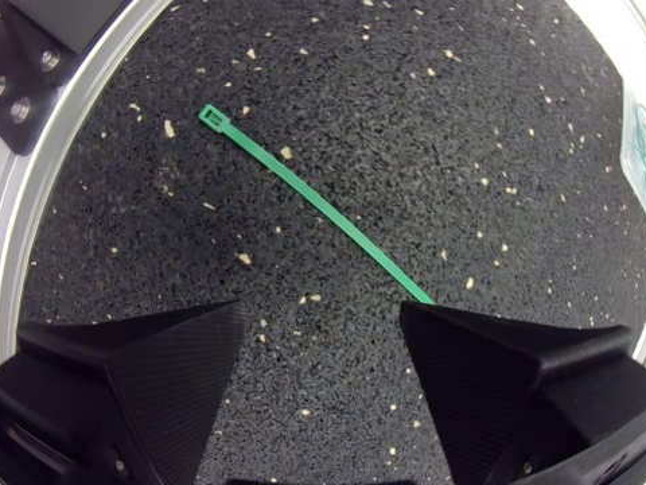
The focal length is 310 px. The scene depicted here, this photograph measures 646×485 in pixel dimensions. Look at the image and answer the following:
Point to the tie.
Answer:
[319, 205]

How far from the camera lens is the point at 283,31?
133 millimetres

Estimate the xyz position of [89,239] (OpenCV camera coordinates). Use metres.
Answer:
(-0.123, 0.000, 0.128)

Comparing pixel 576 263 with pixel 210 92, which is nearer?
pixel 210 92

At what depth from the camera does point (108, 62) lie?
0.115 metres

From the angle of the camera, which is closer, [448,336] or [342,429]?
[448,336]

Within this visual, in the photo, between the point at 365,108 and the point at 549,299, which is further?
the point at 549,299

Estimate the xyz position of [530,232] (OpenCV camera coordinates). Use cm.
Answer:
(13.5, -0.5, 16.6)

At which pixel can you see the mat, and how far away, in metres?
(516, 148), 0.159 metres

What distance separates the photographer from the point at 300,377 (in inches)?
5.96

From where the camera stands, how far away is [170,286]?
13.7cm

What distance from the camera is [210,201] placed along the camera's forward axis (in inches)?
5.38

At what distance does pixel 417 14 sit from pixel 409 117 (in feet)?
0.244

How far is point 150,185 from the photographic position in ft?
0.430

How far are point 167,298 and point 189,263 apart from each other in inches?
0.88

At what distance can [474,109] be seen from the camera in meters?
0.152

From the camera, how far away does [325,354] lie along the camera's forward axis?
0.499 ft

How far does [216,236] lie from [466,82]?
0.539ft

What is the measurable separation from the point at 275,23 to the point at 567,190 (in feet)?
0.733
